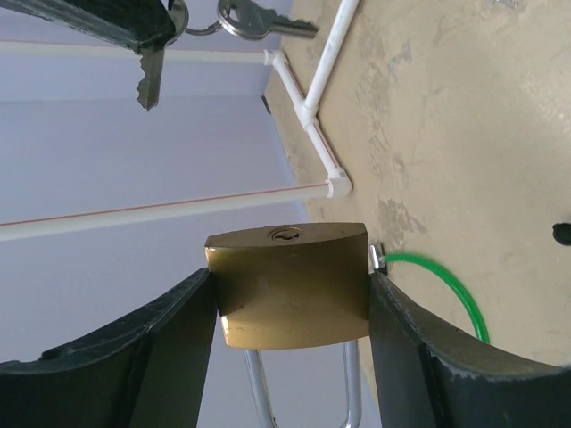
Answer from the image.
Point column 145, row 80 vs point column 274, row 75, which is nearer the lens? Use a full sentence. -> Between point column 145, row 80 and point column 274, row 75, the one closer to the camera is point column 145, row 80.
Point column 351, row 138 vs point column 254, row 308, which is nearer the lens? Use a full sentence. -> Between point column 351, row 138 and point column 254, row 308, the one closer to the camera is point column 254, row 308.
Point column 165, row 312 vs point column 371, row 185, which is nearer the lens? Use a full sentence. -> Between point column 165, row 312 and point column 371, row 185, the one closer to the camera is point column 165, row 312.
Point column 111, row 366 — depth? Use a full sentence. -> The photo places point column 111, row 366 at a depth of 6.7 centimetres.
